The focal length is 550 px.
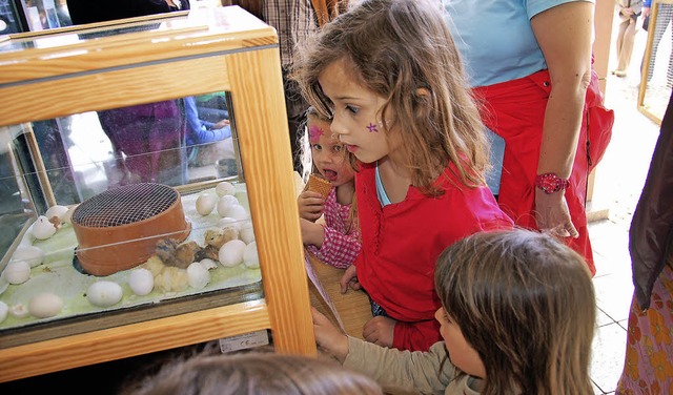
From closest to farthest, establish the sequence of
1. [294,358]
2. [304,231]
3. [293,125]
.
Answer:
1. [294,358]
2. [304,231]
3. [293,125]

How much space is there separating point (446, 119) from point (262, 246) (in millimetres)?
520

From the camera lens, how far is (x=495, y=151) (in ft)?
4.54

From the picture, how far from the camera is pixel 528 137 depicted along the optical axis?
133 cm

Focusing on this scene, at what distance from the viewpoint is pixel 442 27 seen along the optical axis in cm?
107

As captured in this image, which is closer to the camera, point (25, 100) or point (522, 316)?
point (25, 100)

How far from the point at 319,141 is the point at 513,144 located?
1.74ft

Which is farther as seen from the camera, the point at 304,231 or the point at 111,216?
the point at 304,231

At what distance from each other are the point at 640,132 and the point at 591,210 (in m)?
1.61

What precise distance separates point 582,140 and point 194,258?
1.03 metres

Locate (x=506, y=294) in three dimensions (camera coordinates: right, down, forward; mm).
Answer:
(264, 151, 849)

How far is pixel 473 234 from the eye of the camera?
96 centimetres

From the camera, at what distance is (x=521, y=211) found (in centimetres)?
139

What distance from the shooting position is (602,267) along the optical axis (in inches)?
99.7

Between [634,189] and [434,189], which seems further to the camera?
[634,189]

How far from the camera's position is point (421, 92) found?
105cm

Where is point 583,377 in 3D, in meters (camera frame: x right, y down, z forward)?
(0.39, 0.28, 0.86)

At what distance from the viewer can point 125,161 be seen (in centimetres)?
81

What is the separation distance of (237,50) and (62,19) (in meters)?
3.10

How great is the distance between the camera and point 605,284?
7.92 ft

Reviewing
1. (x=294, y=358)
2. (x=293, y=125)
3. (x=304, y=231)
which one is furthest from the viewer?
(x=293, y=125)

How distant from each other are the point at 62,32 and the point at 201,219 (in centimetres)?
36

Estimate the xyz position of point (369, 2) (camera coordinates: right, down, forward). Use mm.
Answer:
(66, -390, 1092)
